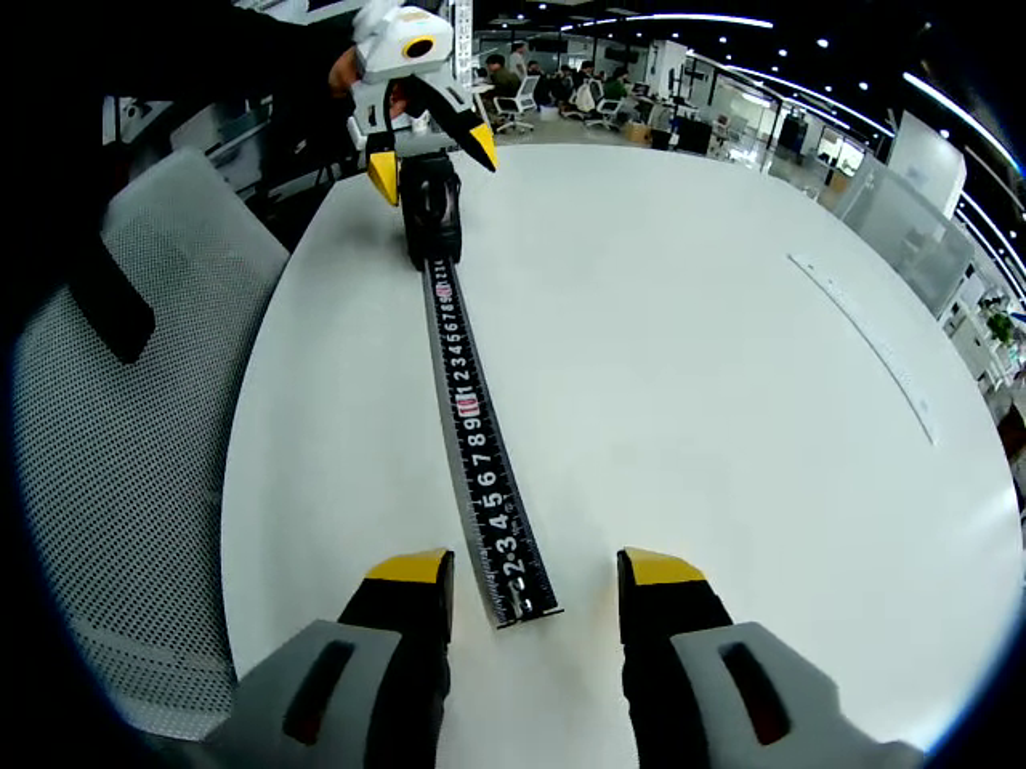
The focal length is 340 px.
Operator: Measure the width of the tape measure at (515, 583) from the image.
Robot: 2.6 cm.
